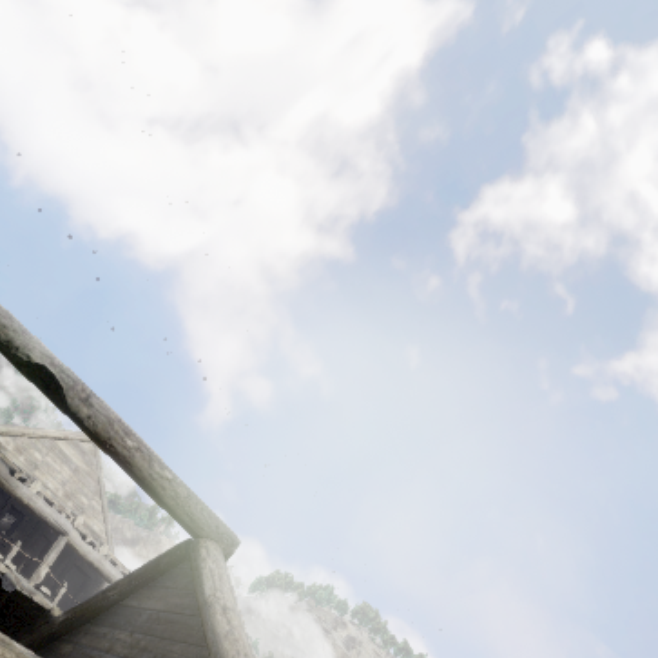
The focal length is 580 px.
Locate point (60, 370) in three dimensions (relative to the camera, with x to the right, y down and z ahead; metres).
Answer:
(-3.55, 0.55, 7.45)

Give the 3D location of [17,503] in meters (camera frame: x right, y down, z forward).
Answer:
(-12.17, 6.74, 22.15)

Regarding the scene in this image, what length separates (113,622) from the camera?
787 cm

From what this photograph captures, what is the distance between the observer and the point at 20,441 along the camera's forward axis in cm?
2289

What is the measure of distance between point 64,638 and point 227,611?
3766 mm

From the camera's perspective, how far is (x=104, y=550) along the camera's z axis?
75.5 ft

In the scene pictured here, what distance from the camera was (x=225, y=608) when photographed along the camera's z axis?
6.36m

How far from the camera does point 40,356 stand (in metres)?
7.34

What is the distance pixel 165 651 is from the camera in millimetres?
6562

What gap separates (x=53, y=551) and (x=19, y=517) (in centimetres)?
273

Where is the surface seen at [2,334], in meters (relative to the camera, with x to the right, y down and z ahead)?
(-4.18, 0.07, 7.15)

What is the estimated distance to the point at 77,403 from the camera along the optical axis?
745 centimetres

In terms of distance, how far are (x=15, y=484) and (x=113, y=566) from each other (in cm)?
575

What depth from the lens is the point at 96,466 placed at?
25.5 metres

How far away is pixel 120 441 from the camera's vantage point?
7.64 meters
